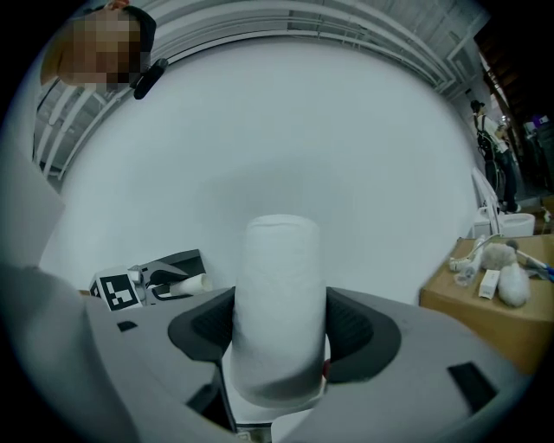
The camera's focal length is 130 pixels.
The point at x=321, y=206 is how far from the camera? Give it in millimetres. 360 mm
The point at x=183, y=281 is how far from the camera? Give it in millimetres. 250 mm
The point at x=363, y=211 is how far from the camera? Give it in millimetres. 367 mm
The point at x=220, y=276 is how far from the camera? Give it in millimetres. 329 mm
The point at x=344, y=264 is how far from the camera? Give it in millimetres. 349 mm
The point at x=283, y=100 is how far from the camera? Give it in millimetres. 396 mm
